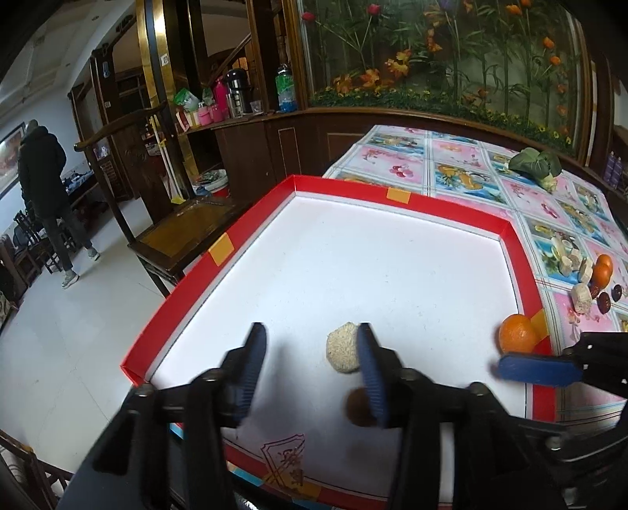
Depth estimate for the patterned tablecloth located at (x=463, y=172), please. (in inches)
13.6 inches
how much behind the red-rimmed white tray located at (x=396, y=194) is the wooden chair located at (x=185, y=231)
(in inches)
21.7 inches
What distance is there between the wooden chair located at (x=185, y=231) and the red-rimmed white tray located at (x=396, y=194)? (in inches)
30.5 inches
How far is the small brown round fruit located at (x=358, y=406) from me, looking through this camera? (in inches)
4.4 inches
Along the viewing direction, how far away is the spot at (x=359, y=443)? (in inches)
3.8 inches
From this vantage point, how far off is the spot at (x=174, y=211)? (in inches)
36.1 inches
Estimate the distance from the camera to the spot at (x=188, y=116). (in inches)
52.7 inches
